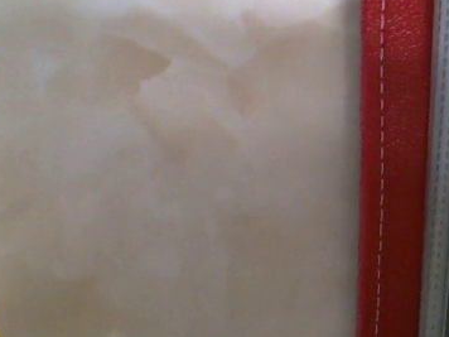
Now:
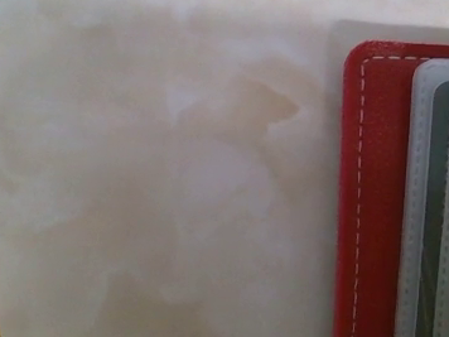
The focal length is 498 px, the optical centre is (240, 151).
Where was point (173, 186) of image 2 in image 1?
[50, 157]
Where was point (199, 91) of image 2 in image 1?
[63, 54]
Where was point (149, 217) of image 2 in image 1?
[30, 193]
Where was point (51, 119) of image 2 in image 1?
out of view
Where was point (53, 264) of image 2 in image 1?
out of view
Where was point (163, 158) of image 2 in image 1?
[35, 129]
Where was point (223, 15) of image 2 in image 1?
out of view
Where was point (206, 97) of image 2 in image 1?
[71, 60]
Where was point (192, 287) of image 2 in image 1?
[85, 260]
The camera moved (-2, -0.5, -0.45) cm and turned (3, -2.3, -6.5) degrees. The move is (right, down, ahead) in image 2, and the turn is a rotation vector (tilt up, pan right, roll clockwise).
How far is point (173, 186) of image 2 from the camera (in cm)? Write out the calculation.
Match in image 1: (50, 157)
Lens distortion: small
With the camera's turn undone = (50, 157) rotated by (-3, 2.3, 6.5) degrees = (71, 163)
Disparity in x = 71 - 173 = -102 px
Pixels from centre = 71 - 240 = -169 px
Depth = (focal length * move right - pixels from centre * move ahead) / disparity = (498 * (-2) - (-169) * (-0.45)) / (-102) = (-996 - 76.05) / (-102) = -1072.05 / (-102) = 10.5 cm
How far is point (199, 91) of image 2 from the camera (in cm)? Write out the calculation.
Match in image 1: (63, 54)
Lens distortion: small
With the camera's turn undone = (63, 54) rotated by (-3, 2.3, 6.5) degrees = (97, 64)
Disparity in x = 97 - 199 = -102 px
Pixels from centre = 97 - 240 = -143 px
Depth = (focal length * move right - pixels from centre * move ahead) / disparity = (498 * (-2) - (-143) * (-0.45)) / (-102) = (-996 - 64.35) / (-102) = -1060.35 / (-102) = 10.4 cm
